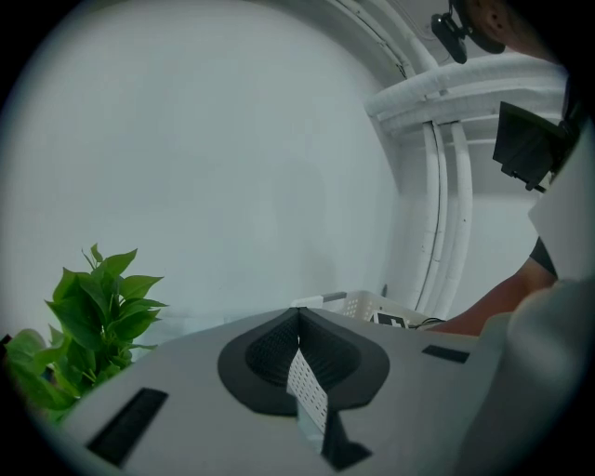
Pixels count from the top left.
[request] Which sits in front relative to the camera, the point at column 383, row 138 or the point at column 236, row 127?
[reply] the point at column 236, row 127
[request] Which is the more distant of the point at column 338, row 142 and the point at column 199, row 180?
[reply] the point at column 338, row 142
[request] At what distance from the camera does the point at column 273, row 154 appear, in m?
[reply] around 0.464m
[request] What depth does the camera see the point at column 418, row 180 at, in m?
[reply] around 0.847m
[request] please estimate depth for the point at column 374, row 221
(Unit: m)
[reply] around 0.819m
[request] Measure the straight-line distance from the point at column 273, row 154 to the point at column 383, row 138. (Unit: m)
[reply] around 0.905m
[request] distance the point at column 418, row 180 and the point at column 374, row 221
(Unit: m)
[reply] around 0.575m
